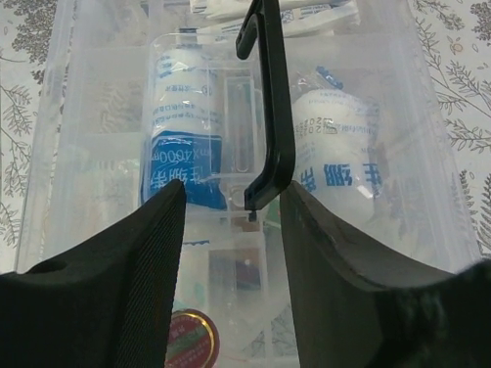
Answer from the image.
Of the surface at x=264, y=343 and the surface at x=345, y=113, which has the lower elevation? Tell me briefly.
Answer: The one that's lower is the surface at x=264, y=343.
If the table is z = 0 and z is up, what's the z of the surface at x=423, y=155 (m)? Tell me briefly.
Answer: Measured up from the table, the surface at x=423, y=155 is at 0.131 meters.
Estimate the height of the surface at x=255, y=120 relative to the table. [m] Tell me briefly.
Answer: The surface at x=255, y=120 is 0.127 meters above the table.
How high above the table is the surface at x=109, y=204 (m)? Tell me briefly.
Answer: The surface at x=109, y=204 is 0.124 meters above the table.
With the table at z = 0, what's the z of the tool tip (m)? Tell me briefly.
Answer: To bring its tips level with the table, the hand must descend 0.149 meters.
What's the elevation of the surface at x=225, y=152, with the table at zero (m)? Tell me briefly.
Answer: The surface at x=225, y=152 is 0.129 meters above the table.
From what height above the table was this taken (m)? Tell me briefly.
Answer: The camera is 0.292 meters above the table.
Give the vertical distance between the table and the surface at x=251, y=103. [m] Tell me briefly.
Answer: Measured up from the table, the surface at x=251, y=103 is at 0.127 meters.
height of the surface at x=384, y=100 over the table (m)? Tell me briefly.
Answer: The surface at x=384, y=100 is 0.129 meters above the table.
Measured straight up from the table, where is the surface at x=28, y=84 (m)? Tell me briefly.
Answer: Relative to the table, the height of the surface at x=28, y=84 is 0.000 meters.
